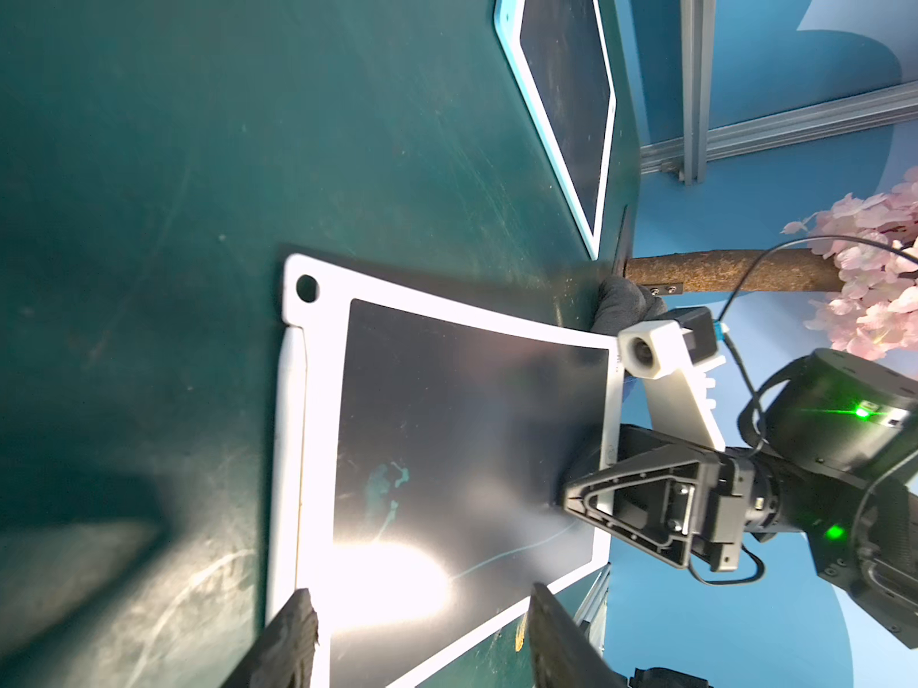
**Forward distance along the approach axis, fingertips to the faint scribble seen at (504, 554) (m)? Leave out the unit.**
0.092

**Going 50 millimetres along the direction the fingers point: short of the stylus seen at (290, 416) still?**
no

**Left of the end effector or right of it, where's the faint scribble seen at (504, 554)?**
right

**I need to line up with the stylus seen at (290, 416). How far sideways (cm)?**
left 4.1

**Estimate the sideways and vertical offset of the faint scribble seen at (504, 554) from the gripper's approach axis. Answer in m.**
right 0.047, then down 0.099

